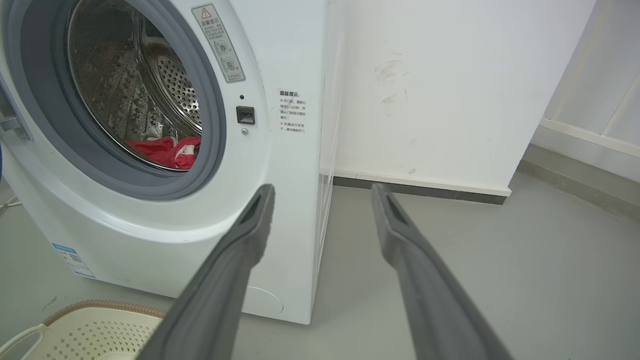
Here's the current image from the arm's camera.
Operator: Could you tell me how far apart the spot at pixel [369, 151] and the spot at pixel [60, 221] really are? Report lengths in cm. Round it. Leave out the unit.
Robot: 88
Operator: Could you tell me how far apart the spot at pixel [352, 70] and the spot at pixel [91, 335] really are? Report lengths in cm. Round it. Leave out the unit.
Robot: 93
Operator: Could you tell me how far apart the spot at pixel [73, 67] and the spot at pixel [87, 314] really are? Report lengths in cm. Round it. Leave out the unit.
Robot: 45
